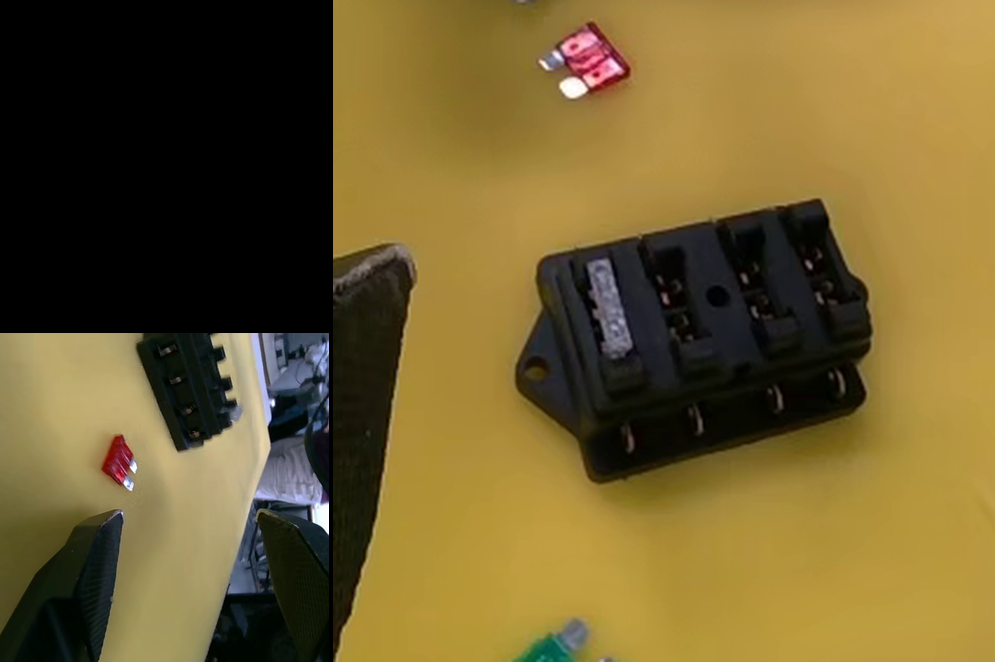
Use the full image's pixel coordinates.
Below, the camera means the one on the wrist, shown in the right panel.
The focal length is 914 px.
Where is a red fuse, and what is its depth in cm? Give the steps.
Position in the image: (588, 64)
Edges: (561, 81), (612, 46)
Apparent size = sqrt((612 - 561)**2 + (81 - 46)**2) = 62 px
True size ~ 1.7 cm
Distance = focal length * true size / apparent size = 914 * 1.7 / 62 = 25.1 cm
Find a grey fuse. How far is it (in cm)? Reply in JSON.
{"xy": [617, 319], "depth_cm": 18.3}
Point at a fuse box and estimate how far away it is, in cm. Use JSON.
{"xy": [703, 338], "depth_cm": 18.2}
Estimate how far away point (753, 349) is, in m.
0.18
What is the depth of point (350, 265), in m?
0.09
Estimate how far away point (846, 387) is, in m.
0.20
